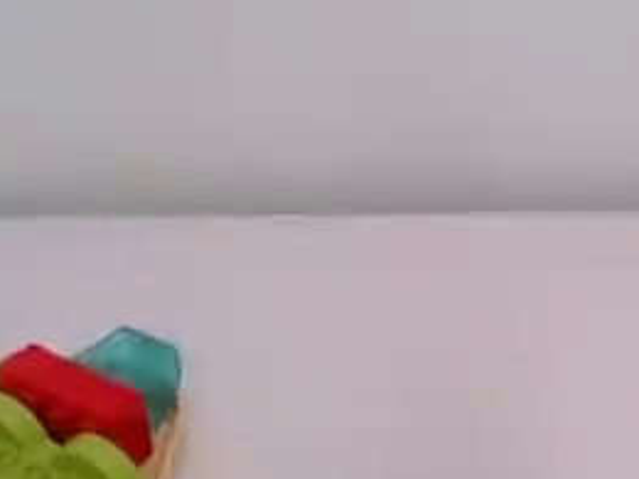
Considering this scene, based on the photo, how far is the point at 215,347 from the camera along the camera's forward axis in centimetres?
46.4

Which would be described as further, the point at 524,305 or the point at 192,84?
the point at 192,84

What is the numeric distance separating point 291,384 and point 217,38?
223 mm

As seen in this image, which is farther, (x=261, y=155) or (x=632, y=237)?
(x=261, y=155)

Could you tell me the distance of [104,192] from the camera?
2.012ft

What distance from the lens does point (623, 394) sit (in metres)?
0.410

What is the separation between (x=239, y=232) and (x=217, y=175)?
5.4 centimetres

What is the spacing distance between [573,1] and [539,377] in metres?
0.226

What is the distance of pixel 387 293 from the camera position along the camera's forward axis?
1.624 feet

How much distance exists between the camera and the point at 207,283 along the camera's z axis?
516mm

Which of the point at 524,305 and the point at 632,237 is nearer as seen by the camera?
the point at 524,305

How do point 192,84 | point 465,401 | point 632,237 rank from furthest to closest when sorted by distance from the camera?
point 192,84
point 632,237
point 465,401

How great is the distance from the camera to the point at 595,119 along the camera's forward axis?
563 millimetres

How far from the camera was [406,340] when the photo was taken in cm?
45.7

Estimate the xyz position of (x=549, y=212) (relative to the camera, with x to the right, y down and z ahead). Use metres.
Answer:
(0.138, -0.016, 0.565)

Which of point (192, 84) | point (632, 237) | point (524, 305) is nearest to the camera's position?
point (524, 305)

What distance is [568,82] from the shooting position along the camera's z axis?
0.554 metres

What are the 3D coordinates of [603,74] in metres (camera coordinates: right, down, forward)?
(0.165, -0.096, 0.550)

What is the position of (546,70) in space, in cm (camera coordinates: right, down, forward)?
(13.2, -9.8, 55.2)

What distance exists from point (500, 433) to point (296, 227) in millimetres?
212

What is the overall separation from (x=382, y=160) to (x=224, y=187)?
98mm

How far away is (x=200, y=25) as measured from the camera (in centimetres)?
55.8

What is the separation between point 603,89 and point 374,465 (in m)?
0.287
